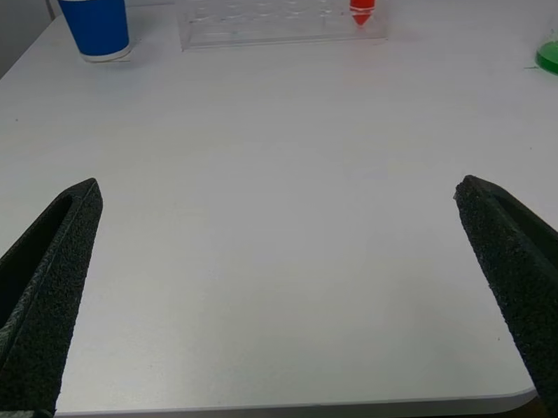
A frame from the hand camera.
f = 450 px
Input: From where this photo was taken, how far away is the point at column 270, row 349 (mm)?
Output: 231 mm
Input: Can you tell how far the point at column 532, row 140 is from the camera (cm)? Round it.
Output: 36 cm
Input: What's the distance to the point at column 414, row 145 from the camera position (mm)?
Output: 362 mm
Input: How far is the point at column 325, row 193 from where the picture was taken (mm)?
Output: 321 mm
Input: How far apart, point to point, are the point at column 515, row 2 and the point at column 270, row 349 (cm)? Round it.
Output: 58 cm
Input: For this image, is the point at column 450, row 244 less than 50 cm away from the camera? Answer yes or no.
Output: yes
